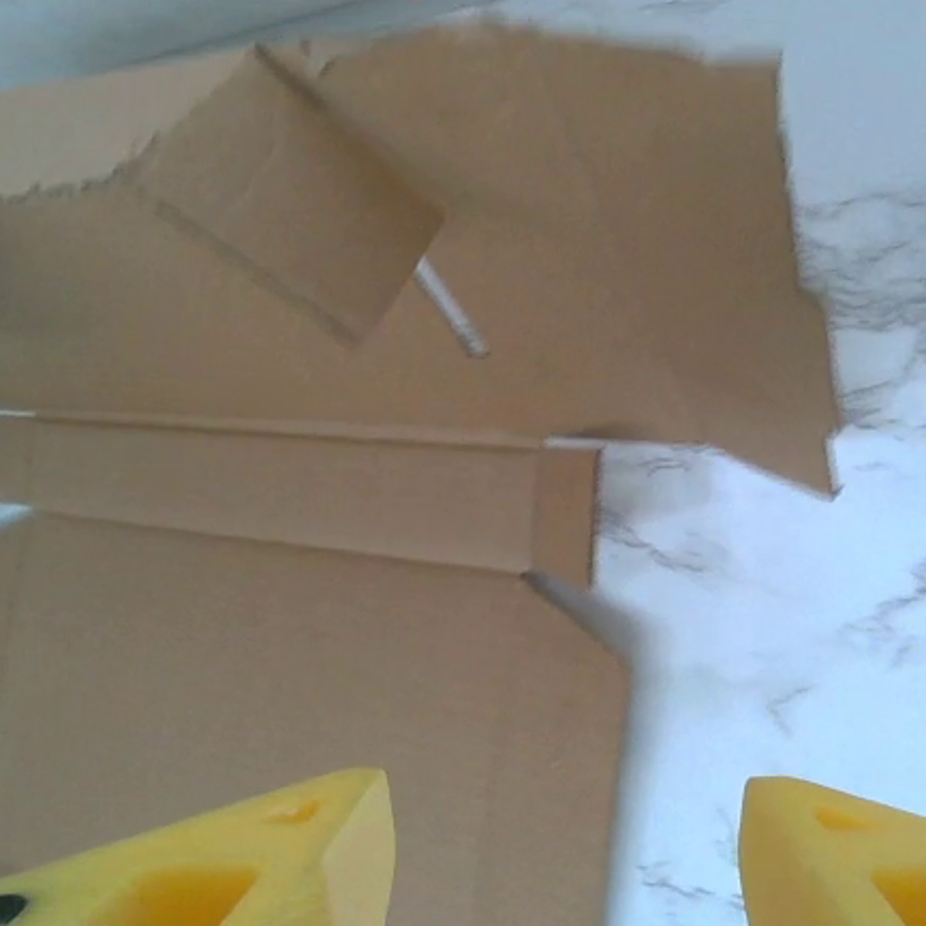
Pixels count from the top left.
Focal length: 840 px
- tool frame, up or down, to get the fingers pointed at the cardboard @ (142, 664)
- Move the gripper down.
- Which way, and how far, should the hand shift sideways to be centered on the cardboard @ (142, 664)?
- 19.0 cm left or so.
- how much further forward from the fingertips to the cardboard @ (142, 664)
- 23.4 cm from the fingertips.
